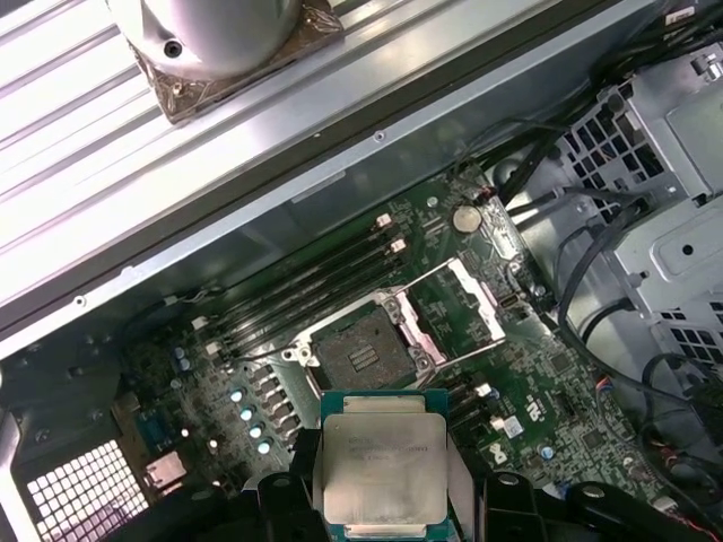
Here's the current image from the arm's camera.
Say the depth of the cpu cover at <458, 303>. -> ~32.4 centimetres
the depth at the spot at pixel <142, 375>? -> ~32.5 centimetres
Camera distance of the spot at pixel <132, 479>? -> ~28.1 centimetres
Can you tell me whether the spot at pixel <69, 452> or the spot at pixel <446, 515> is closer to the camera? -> The spot at pixel <446, 515>
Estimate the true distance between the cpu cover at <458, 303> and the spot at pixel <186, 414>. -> ~21.2 centimetres
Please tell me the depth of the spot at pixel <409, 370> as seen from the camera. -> ~31.7 centimetres
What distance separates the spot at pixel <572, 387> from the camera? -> ~31.8 centimetres
